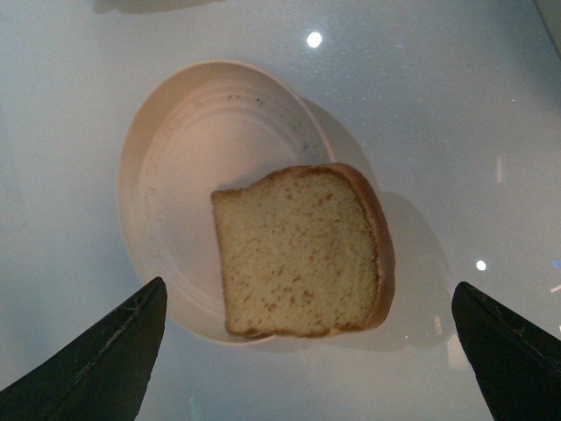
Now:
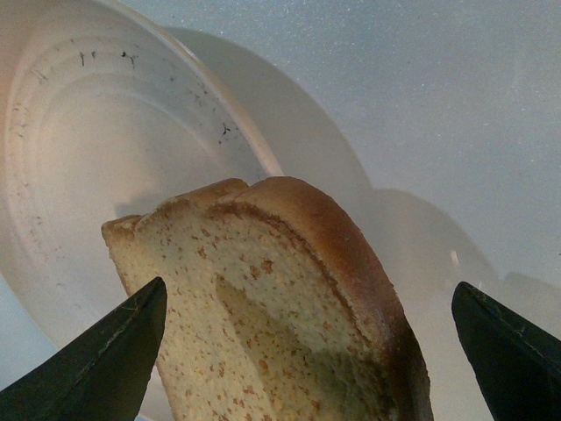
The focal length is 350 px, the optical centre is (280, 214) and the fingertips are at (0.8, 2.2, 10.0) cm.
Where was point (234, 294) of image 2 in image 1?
[304, 217]
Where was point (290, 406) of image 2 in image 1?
[323, 278]
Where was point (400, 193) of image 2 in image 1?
[394, 194]
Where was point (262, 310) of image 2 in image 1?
[319, 223]
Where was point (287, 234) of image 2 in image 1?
[342, 179]
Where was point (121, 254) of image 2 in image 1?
[223, 208]
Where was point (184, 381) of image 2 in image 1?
[246, 290]
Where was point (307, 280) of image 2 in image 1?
[347, 200]
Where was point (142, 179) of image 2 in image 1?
[242, 169]
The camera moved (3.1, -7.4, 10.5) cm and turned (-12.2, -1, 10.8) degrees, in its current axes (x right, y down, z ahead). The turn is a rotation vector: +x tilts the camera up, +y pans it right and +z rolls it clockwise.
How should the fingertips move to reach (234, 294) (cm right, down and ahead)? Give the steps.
Same point in image 1: (304, 217)
Lens distortion: small
Corrected for the turn = (304, 217) rotated by (12.2, 1, -10.8) degrees = (304, 137)
Shift in y = 137 - 294 = -157 px
Pixels from centre = 137 - 214 = -77 px
Depth = (focal length × move down - pixels from centre × move ahead) / shift = (350 × (-7.4) - (-77) × 10.5) / (-157) = (-2590 - (-808.5)) / (-157) = -1781.5 / (-157) = 11.3 cm
Right of the camera = (x - centre x) × depth / focal length = (234 - 280) × 11.3 / 350 = -1.5 cm
Down from the camera = (y - centre y) × depth / focal length = (294 - 214) × 11.3 / 350 = 2.6 cm
Offset = (right, down, depth) - fingertips = (-1.5, 2.6, 11.3) - (0.8, 2.2, 10.0) = (-2.3, 0.4, 1.3) cm
Between the fingers? maybe
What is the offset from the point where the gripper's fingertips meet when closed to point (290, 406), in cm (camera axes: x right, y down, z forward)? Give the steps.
Same point in image 1: (323, 278)
Lens distortion: small
Corrected for the turn = (323, 278) rotated by (12.2, 1, -10.8) degrees = (333, 194)
Shift in y = 194 - 406 = -212 px
Pixels from centre = 194 - 214 = -20 px
Depth = (focal length × move down - pixels from centre × move ahead) / shift = (350 × (-7.4) - (-20) × 10.5) / (-212) = (-2590 - (-210)) / (-212) = -2380 / (-212) = 11.2 cm
Right of the camera = (x - centre x) × depth / focal length = (290 - 280) × 11.2 / 350 = 0.3 cm
Down from the camera = (y - centre y) × depth / focal length = (406 - 214) × 11.2 / 350 = 6.1 cm
Offset = (right, down, depth) - fingertips = (0.3, 6.1, 11.2) - (0.8, 2.2, 10.0) = (-0.5, 3.9, 1.2) cm
Between the fingers? no
